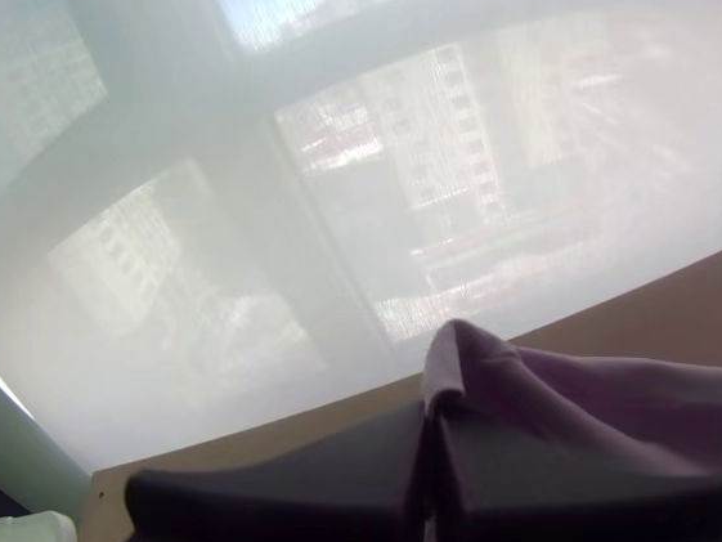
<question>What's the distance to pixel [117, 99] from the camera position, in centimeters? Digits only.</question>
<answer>35.7</answer>
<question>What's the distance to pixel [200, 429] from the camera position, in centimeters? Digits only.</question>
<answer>61.3</answer>
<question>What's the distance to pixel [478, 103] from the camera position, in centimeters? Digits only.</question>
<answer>39.8</answer>
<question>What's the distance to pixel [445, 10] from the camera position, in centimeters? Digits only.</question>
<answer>34.6</answer>
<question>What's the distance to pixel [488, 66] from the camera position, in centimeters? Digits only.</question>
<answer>37.6</answer>
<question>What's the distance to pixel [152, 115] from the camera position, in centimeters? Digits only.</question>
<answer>37.1</answer>
